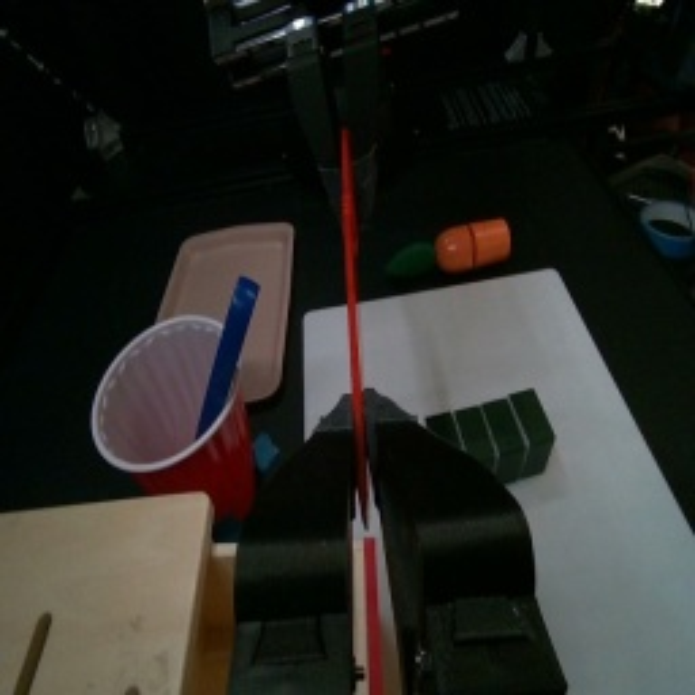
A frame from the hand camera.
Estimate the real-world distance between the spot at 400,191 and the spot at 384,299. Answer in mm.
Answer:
158 mm
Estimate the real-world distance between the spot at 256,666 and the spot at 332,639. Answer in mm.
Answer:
13 mm
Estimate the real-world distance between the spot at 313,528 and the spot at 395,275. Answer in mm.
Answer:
346 mm
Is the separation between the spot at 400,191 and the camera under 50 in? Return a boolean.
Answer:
true
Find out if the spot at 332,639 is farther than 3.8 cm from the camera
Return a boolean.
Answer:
true
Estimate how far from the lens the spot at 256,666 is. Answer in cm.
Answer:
6.8 cm
